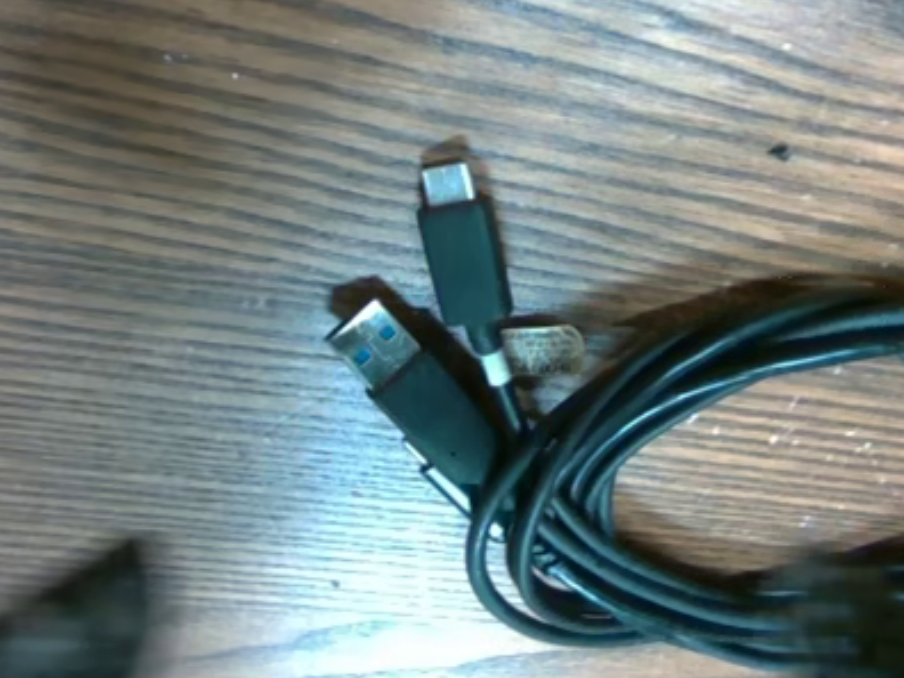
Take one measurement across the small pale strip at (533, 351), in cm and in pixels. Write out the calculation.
Physical span: about 1.6 cm
Opposite edges: (505, 351), (585, 351)
Span in the image = 585 - 505 = 80 px
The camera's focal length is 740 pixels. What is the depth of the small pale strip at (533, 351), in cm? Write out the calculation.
Distance = focal length * physical span / span in the image = 740 * 1.6 / 80 = 14.8 cm
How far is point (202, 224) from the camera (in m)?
0.13
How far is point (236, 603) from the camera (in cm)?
17.3
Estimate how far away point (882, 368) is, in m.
0.15
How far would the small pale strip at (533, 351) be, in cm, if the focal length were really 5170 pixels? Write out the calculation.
Distance = focal length * physical span / span in the image = 5170 * 1.6 / 80 = 103.4 cm
